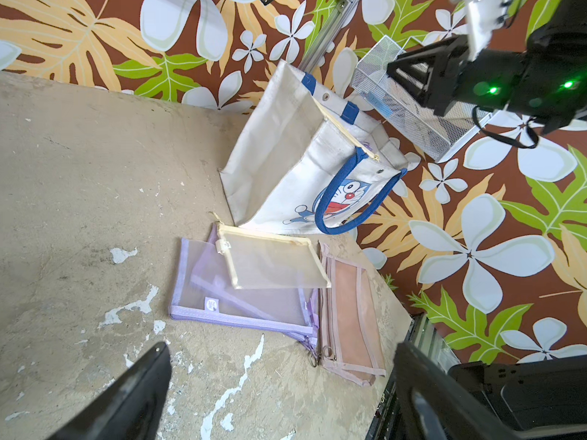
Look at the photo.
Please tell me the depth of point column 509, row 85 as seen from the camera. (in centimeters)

about 28.7 centimeters

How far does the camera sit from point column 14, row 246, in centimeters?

about 24.3 centimeters

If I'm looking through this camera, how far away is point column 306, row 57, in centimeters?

about 73.7 centimeters

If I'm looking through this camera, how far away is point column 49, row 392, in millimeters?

about 206 millimeters

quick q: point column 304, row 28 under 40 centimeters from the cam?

no

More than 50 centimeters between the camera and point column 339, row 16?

yes

